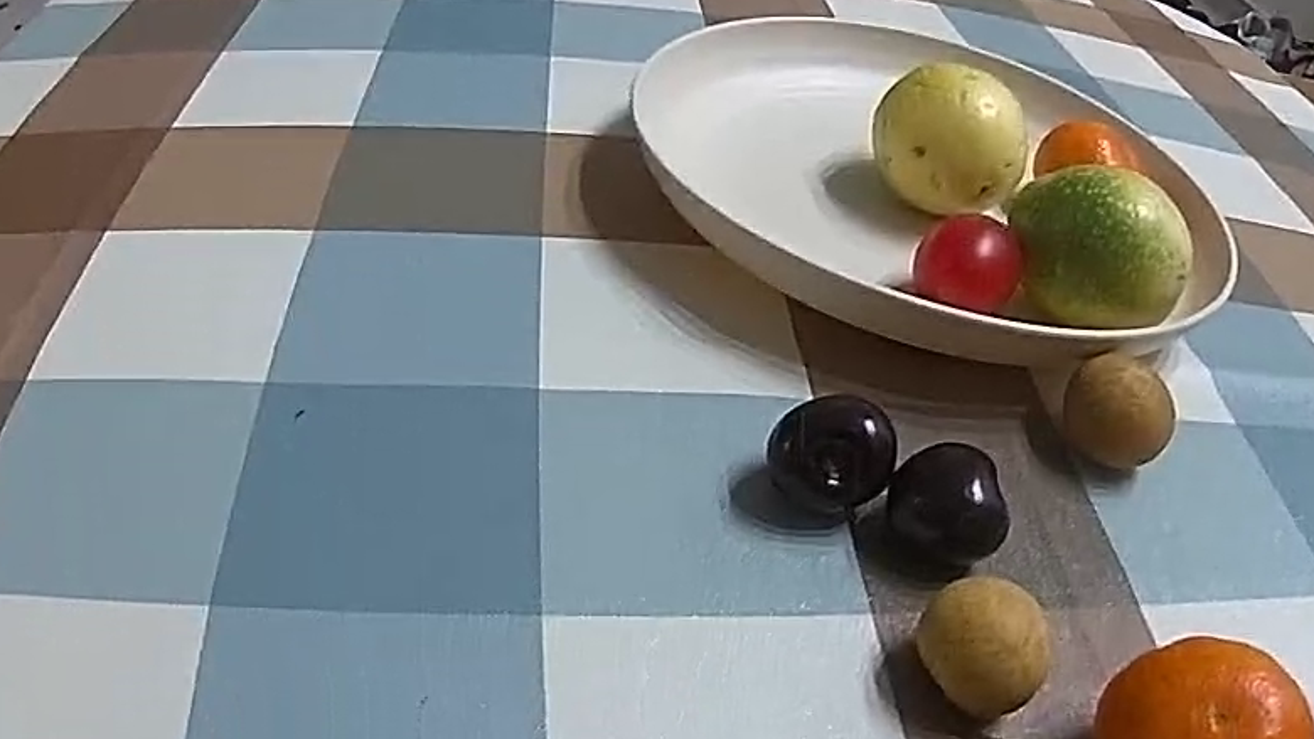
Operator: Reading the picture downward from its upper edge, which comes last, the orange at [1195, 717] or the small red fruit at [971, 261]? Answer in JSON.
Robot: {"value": "the orange"}
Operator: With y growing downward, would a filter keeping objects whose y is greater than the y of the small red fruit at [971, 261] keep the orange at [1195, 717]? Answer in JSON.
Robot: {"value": "yes"}
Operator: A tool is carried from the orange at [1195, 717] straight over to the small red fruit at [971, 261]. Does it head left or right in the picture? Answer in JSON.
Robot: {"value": "left"}
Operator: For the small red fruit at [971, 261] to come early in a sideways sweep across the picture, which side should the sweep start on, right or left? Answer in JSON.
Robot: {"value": "right"}
